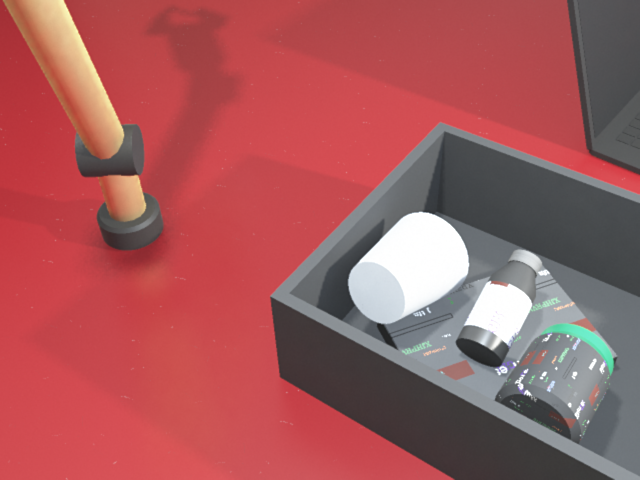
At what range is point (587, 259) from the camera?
81.2 centimetres

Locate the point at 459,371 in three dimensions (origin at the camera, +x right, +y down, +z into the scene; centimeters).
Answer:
(13.0, 12.2, 71.5)

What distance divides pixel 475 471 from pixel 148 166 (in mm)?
571

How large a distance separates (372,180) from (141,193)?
0.922 ft

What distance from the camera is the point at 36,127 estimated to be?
3.467 feet

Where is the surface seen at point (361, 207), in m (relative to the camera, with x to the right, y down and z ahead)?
(0.040, -0.031, 0.741)

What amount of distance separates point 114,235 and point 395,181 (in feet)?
1.06

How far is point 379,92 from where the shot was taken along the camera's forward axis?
3.571 ft

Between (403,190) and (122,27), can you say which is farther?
(122,27)

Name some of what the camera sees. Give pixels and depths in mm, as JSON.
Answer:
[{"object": "bottle", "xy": [500, 310], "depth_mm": 695}, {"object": "cup", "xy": [409, 268], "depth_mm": 692}]

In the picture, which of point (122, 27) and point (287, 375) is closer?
point (287, 375)

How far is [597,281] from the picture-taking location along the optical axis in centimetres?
81.9

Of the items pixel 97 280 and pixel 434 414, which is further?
pixel 97 280

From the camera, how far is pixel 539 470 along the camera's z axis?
581mm

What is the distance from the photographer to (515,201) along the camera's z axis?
82.3cm

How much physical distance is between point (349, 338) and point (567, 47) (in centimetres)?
73.2

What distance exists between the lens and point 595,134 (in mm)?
962

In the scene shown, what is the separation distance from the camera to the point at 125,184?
830 mm
